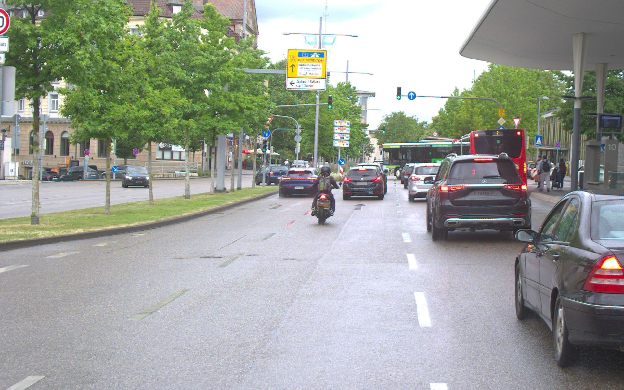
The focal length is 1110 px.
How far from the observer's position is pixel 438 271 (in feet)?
55.9

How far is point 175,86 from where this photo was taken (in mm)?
38723

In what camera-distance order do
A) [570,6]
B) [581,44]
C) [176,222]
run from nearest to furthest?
[176,222] → [570,6] → [581,44]

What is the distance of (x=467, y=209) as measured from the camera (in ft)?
72.4

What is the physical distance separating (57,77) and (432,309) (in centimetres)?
1592

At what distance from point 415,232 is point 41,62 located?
962cm

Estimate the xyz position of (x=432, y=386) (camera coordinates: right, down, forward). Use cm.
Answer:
(90, 143, 822)

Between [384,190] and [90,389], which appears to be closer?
[90,389]

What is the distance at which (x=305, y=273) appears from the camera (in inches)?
670

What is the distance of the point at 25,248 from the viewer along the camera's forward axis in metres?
21.7

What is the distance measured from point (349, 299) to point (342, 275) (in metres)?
3.01

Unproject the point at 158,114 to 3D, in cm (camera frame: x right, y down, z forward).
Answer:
(-445, -222, 3263)

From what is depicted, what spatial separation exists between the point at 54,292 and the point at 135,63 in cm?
1860

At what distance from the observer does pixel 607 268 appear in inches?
301

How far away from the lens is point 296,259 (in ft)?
62.7

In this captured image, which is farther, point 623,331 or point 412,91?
point 412,91

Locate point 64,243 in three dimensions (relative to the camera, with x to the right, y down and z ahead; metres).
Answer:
(-5.10, 1.08, 23.13)

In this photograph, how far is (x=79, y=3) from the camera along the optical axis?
25.3 meters

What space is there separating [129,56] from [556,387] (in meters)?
25.5

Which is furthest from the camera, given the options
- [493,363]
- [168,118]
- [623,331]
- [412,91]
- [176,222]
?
[412,91]

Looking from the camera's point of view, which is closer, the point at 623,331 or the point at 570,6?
the point at 623,331

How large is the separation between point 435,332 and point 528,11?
35785 mm

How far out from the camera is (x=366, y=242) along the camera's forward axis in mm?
23234
